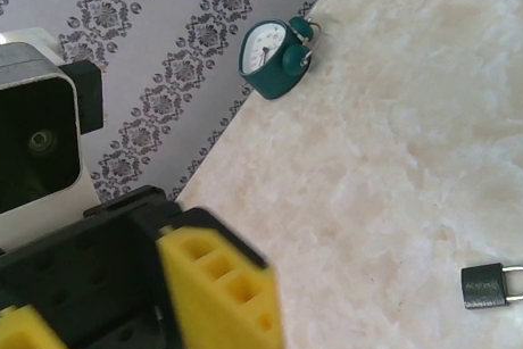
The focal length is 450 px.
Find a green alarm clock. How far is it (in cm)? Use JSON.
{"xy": [275, 55], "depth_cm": 53.6}
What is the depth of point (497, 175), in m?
0.359
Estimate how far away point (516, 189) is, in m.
0.345
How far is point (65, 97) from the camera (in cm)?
13.5
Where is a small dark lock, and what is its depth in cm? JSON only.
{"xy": [482, 282], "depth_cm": 32.9}
